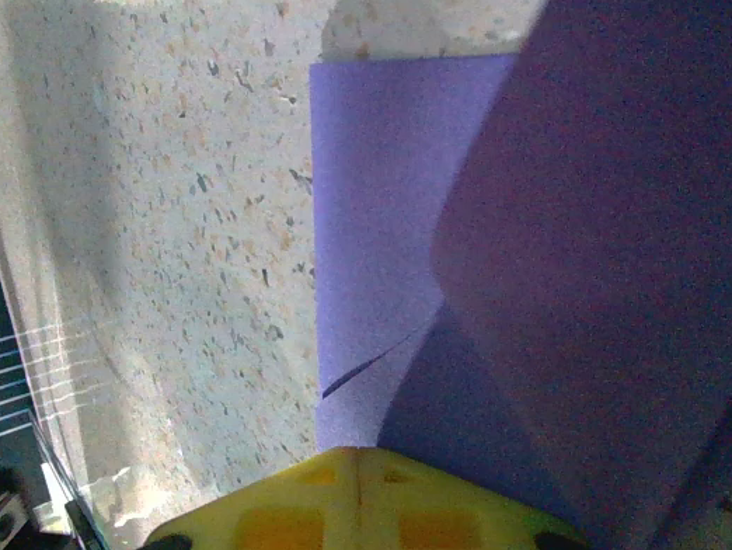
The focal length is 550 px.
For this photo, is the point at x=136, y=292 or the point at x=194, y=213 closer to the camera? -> Pretty sure it's the point at x=194, y=213.
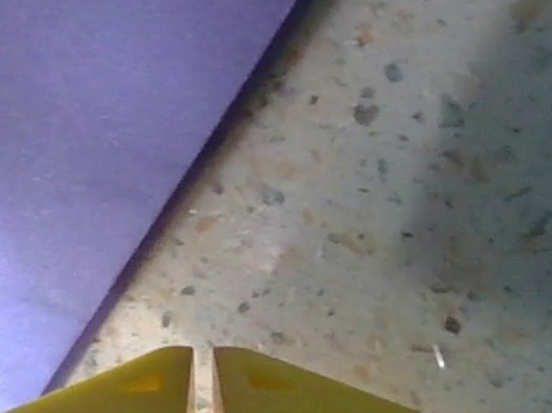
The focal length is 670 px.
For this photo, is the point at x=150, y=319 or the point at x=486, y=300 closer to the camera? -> Pretty sure it's the point at x=486, y=300.
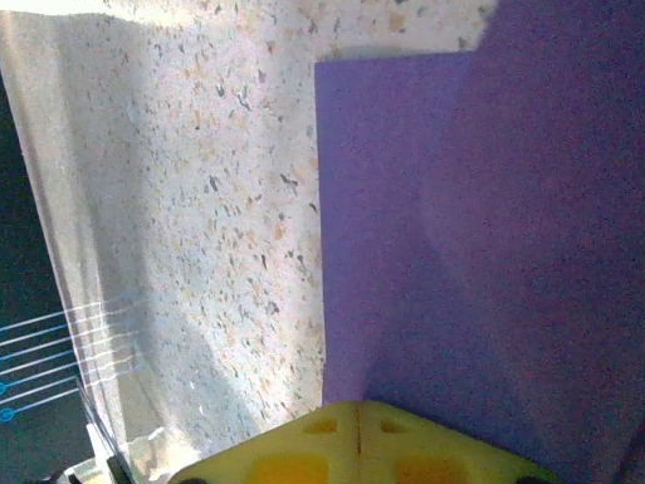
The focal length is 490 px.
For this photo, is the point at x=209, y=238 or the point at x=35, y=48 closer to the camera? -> Pretty sure it's the point at x=209, y=238.
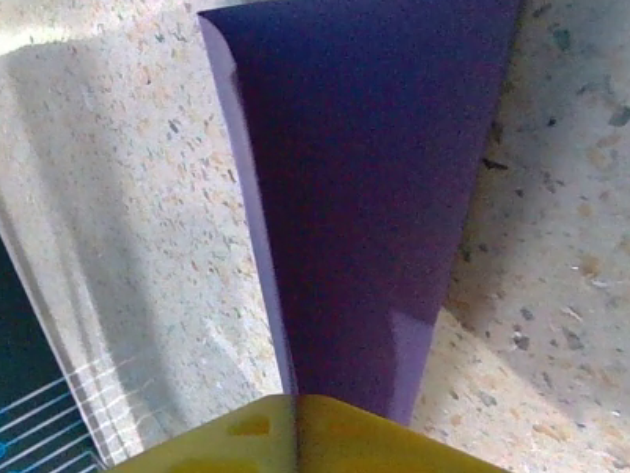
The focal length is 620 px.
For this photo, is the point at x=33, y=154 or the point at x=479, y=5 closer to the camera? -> Pretty sure it's the point at x=479, y=5.
